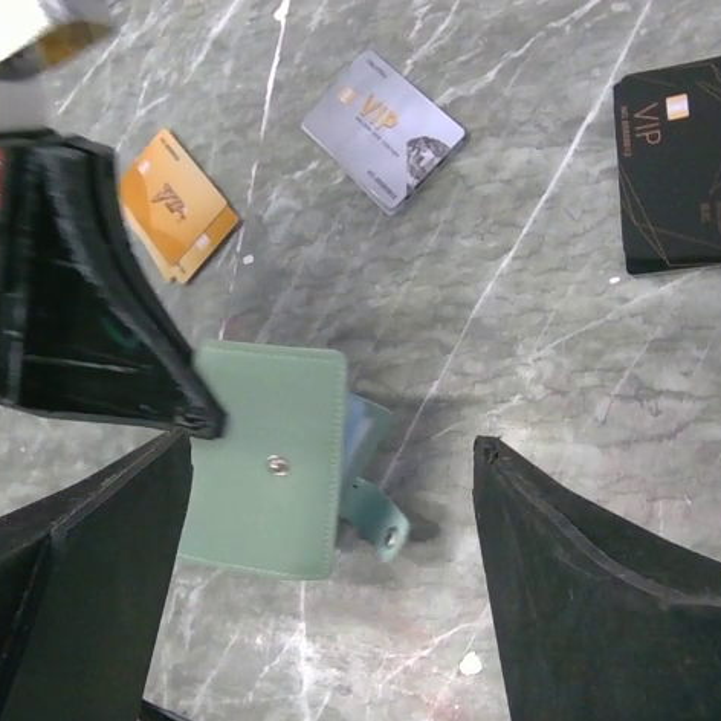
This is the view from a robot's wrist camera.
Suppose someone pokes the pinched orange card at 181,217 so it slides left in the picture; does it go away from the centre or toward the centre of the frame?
away from the centre

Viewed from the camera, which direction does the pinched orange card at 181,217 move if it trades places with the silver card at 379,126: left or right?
right

